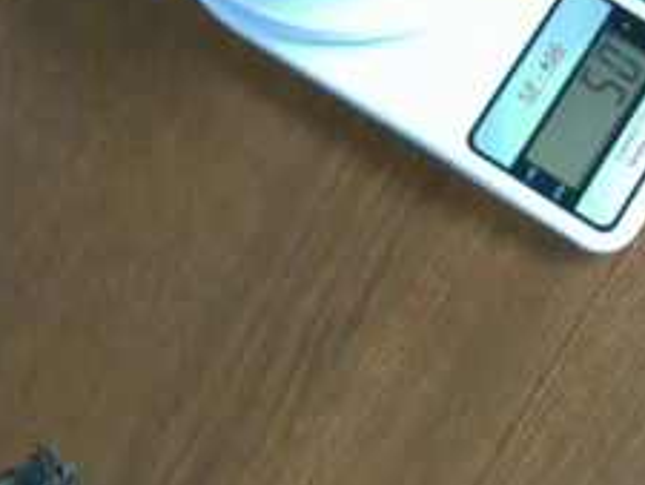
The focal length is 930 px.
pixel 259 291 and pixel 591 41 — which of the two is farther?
pixel 259 291

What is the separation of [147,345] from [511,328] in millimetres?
123

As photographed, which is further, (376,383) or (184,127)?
(184,127)

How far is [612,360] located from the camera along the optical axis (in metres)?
0.294

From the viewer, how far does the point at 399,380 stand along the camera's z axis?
0.311 m

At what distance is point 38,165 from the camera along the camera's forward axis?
0.357 metres

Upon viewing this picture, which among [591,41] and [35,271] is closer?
[591,41]

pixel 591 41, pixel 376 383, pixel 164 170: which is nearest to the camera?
pixel 591 41

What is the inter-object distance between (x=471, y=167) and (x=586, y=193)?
38 mm

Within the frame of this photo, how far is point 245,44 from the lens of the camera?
0.346m

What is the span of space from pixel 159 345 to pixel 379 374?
0.250 feet

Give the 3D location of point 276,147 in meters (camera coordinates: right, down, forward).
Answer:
(-0.014, -0.033, 0.336)

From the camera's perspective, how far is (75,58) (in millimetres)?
361

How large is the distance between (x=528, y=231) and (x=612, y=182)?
0.035m

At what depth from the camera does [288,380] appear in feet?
1.052

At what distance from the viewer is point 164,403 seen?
0.330 m

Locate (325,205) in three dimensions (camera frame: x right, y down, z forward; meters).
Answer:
(0.002, -0.013, 0.327)

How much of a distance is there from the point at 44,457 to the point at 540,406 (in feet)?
0.544

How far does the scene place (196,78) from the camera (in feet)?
1.141

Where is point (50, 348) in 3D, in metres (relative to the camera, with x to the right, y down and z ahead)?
(-0.089, 0.036, 0.344)

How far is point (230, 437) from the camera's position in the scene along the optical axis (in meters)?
0.322

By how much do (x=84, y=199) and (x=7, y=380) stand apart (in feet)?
0.216

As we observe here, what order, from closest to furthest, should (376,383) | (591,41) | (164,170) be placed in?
(591,41), (376,383), (164,170)
